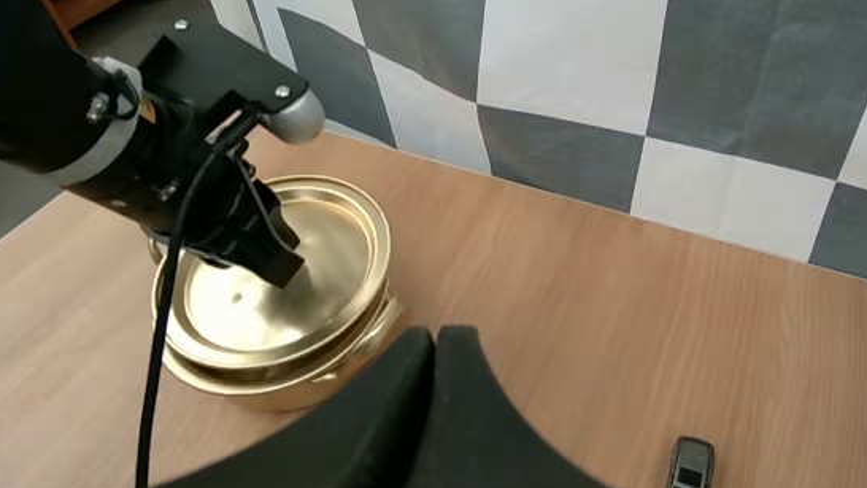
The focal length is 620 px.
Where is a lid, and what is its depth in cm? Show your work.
Pixel: (234, 320)
Edge pixels: (186, 358), (373, 201)
Span in the image = √((373 - 186)² + (358 - 201)²) = 244 px
Real span ≈ 16.8 cm
Distance from the camera = focal length · real span / span in the image = 620 · 16.8 / 244 = 42.7 cm
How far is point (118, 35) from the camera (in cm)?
228.0
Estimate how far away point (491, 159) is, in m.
0.626
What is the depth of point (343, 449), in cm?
6.7
